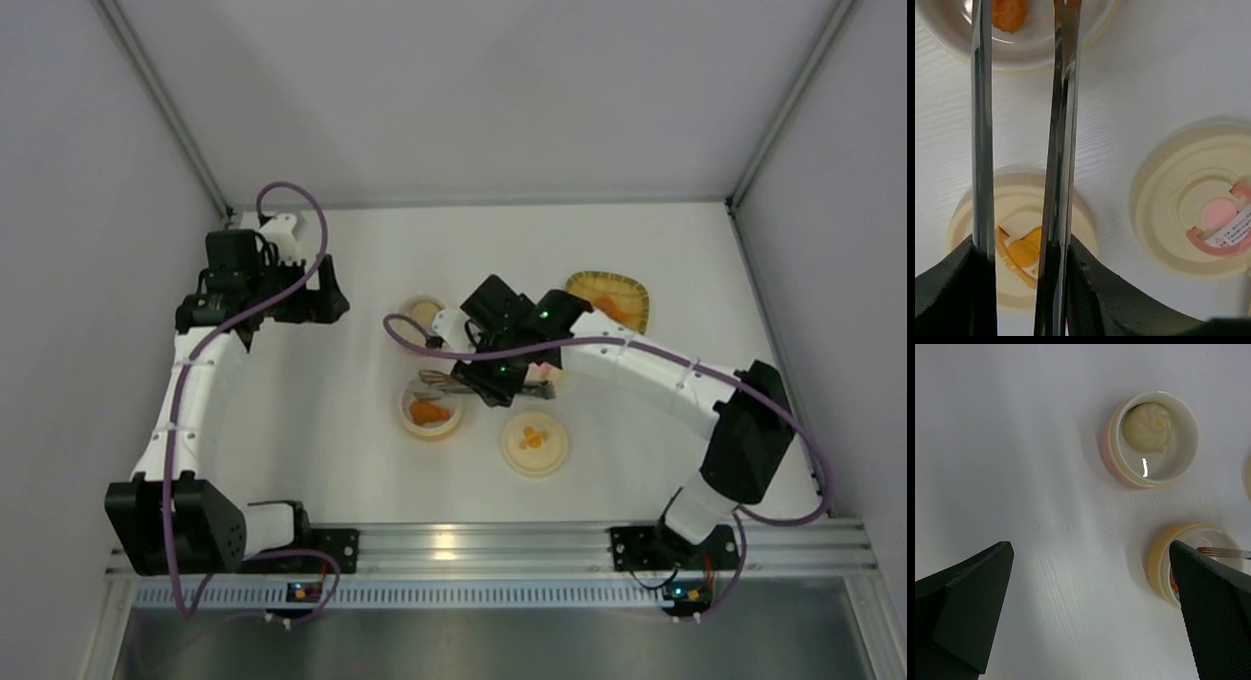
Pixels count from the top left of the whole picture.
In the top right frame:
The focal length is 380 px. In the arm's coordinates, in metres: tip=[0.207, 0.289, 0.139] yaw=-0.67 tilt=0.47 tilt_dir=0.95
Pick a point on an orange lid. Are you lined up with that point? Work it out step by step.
Orange lid: pixel (1020, 203)
Spot straight below the gripper: (1026, 143)
Offset right in the picture ≈ -0.004 m
Offset up in the picture ≈ -0.040 m
Picture right, in the arm's axes = (cos(yaw), sin(yaw)) = (cos(-0.67), sin(-0.67)) = (0.784, -0.621)
Picture up, in the arm's axes = (-sin(yaw), cos(yaw)) = (0.621, 0.784)
Move = offset right · picture right + offset up · picture up = -0.004 · (0.784, -0.621) + (-0.040) · (0.621, 0.784) = (-0.028, -0.029) m
New position = tip + move = (0.207, 0.289) + (-0.028, -0.029) = (0.179, 0.260) m
Distance to move = √((-0.028)² + (-0.029)²) = 0.040 m
Lined up (within 0.02 m)? 0.040 ≥ 0.02, so no
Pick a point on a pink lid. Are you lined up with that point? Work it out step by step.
Pink lid: pixel (1216, 201)
Spot straight below the gripper: (1026, 143)
Offset right in the picture ≈ 0.132 m
Offset up in the picture ≈ -0.032 m
Picture right, in the arm's axes = (cos(yaw), sin(yaw)) = (cos(-0.67), sin(-0.67)) = (0.784, -0.621)
Picture up, in the arm's axes = (-sin(yaw), cos(yaw)) = (0.621, 0.784)
Move = offset right · picture right + offset up · picture up = 0.132 · (0.784, -0.621) + (-0.032) · (0.621, 0.784) = (0.084, -0.107) m
New position = tip + move = (0.207, 0.289) + (0.084, -0.107) = (0.291, 0.182) m
Distance to move = √(0.084² + (-0.107)²) = 0.136 m
Lined up (within 0.02 m)? 0.136 ≥ 0.02, so no
